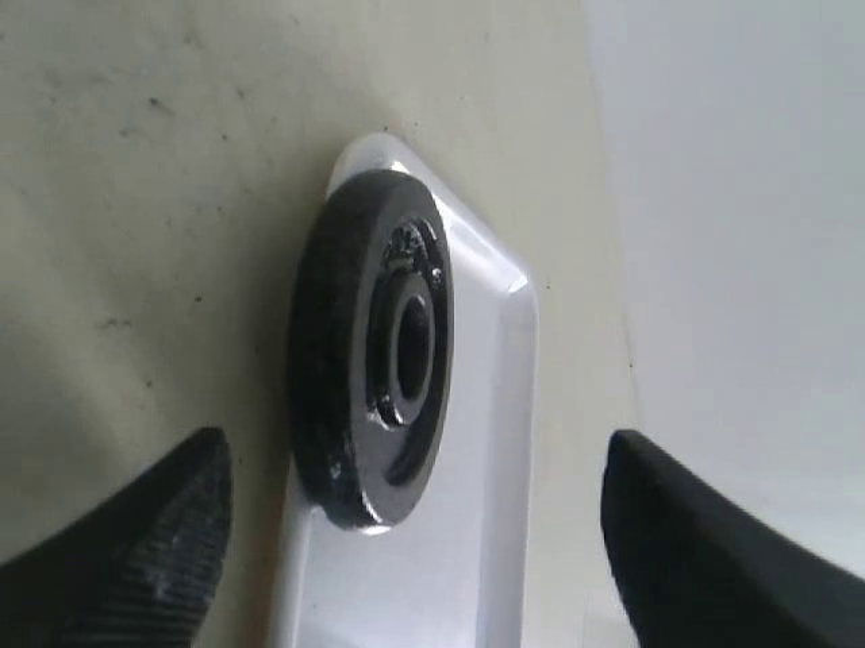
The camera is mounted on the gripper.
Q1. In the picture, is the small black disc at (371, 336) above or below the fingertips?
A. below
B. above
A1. B

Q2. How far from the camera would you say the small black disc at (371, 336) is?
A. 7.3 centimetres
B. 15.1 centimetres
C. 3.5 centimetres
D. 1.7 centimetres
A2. B

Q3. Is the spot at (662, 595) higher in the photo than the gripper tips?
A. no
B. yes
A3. A

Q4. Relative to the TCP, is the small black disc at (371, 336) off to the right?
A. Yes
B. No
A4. B

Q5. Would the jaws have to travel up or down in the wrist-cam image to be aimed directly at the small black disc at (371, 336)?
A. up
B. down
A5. A

